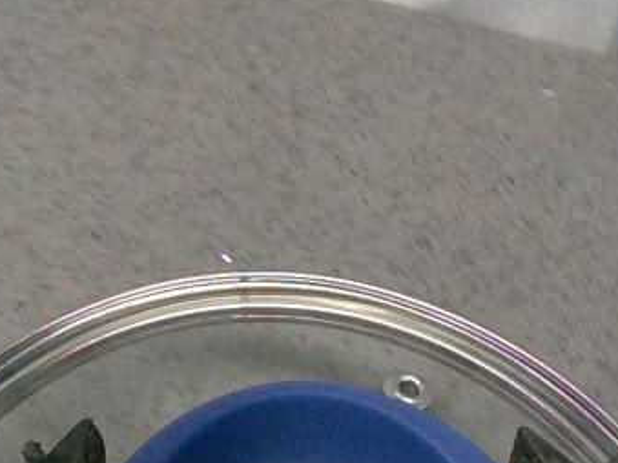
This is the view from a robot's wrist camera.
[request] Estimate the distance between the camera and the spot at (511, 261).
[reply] approximately 10.7 inches
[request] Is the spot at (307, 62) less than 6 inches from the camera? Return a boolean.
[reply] false
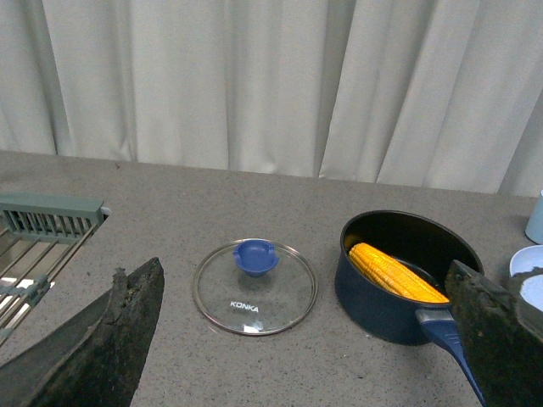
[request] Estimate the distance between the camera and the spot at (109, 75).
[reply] approximately 25.6 inches
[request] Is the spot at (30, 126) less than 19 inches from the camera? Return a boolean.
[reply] false
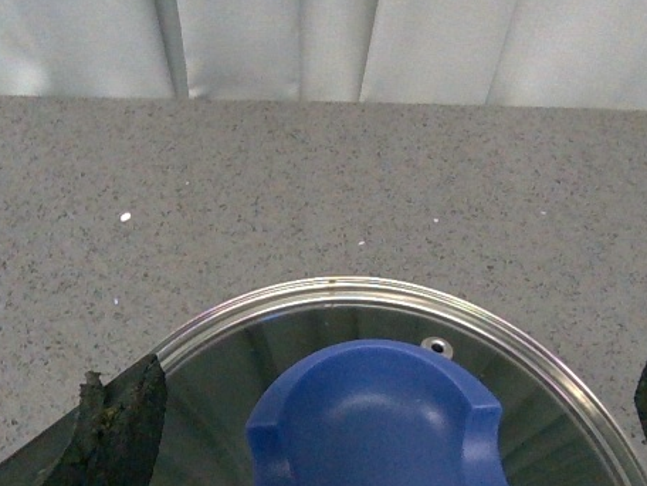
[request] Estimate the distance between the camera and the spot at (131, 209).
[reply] approximately 13.4 inches
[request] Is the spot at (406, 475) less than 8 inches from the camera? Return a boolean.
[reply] true
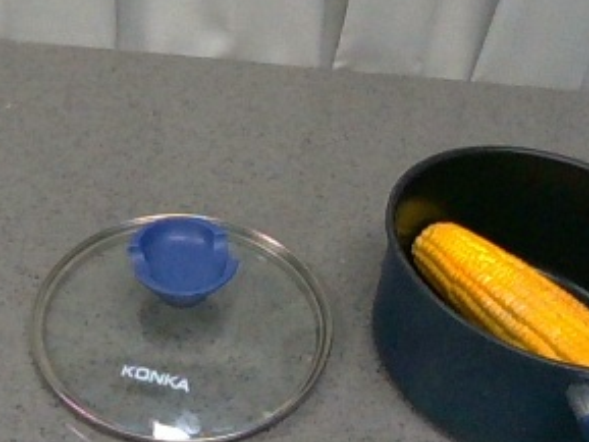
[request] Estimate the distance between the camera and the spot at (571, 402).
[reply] approximately 14.8 inches
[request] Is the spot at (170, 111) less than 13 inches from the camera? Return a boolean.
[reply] false
